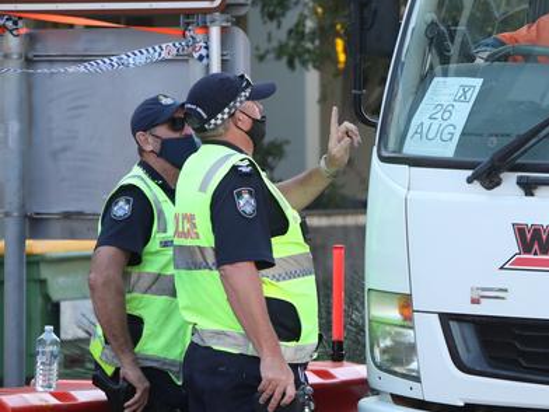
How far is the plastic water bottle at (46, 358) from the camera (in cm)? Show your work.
Edges: (49, 324), (45, 391)
True span ~ 26.2 cm
Span in pixels = sqrt((49 - 45)**2 + (391 - 324)**2) = 67 px
Focal length ~ 3420 px
Distance = focal length * true span / span in pixels = 3420 * 26.2 / 67 = 1337.4 cm
